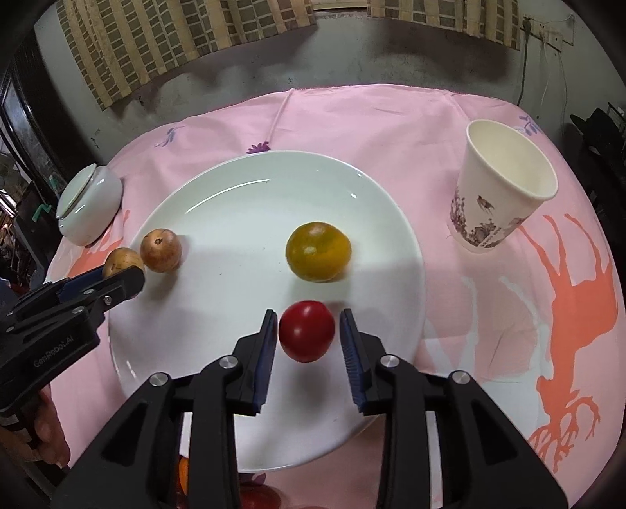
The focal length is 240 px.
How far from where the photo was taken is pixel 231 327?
0.165 meters

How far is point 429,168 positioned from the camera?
0.202m

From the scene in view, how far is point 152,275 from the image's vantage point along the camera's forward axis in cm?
19.8

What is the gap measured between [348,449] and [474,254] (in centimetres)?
16.6

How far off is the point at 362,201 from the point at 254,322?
0.393 ft

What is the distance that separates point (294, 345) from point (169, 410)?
0.065 meters

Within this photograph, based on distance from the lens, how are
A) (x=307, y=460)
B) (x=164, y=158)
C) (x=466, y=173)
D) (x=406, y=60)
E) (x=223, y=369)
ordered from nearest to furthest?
(x=223, y=369) → (x=307, y=460) → (x=466, y=173) → (x=164, y=158) → (x=406, y=60)

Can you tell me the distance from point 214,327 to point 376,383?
136 mm

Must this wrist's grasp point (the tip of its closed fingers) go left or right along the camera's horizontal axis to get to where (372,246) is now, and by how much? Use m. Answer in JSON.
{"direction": "right", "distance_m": 0.043}

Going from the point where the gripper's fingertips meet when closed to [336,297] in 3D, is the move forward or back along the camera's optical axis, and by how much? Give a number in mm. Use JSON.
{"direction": "forward", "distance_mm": 32}

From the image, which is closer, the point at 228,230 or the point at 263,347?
the point at 263,347

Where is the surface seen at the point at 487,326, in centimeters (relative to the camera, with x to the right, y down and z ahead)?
(12.3, 4.9, 12.9)

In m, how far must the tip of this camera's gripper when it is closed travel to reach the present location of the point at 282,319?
0.022

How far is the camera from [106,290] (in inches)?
3.95

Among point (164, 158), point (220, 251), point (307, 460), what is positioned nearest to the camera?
point (307, 460)

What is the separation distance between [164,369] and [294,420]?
0.112 metres

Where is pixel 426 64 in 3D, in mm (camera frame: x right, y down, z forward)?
(377, -623, 527)

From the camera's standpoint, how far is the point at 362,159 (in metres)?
0.221

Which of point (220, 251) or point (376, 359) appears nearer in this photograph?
point (376, 359)

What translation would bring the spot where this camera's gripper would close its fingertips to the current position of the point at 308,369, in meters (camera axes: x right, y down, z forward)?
(-0.002, 0.034, 0.011)

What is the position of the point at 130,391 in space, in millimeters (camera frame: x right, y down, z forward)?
(-135, 102, 122)

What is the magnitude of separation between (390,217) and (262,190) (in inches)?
4.67

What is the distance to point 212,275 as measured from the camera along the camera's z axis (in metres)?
0.189

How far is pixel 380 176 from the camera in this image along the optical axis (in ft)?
0.685

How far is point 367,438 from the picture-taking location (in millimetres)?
116

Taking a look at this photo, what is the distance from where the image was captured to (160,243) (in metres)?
0.180
